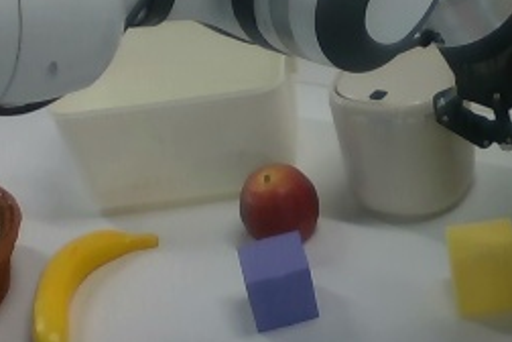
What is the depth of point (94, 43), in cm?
64.5
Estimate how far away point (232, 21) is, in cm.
85.1
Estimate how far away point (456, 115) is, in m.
1.000
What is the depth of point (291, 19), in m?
0.798
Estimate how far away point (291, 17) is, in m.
0.797
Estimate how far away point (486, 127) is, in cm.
102.7
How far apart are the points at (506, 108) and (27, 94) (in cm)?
44.4
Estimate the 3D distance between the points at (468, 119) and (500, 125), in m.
0.028
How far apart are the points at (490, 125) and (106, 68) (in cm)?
42.6
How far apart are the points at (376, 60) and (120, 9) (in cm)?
20.2
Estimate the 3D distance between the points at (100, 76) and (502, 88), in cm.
39.1
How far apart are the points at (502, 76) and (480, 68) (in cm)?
1.9
